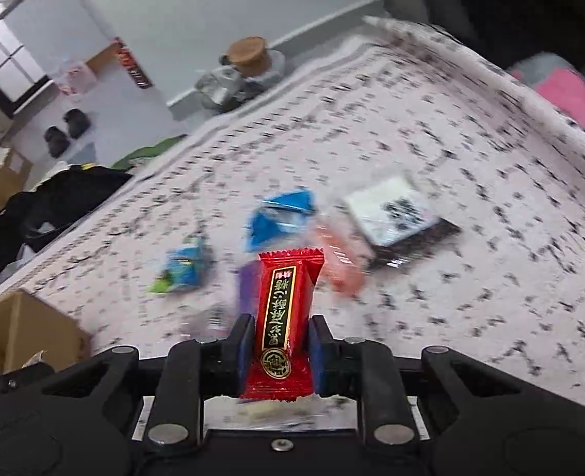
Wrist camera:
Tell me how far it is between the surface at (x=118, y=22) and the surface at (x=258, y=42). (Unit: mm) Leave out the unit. 488
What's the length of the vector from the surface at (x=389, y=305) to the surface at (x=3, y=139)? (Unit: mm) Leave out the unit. 3216
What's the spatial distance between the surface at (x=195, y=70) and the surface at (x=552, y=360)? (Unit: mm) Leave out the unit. 1389
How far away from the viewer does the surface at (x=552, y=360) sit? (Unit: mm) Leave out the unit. 185
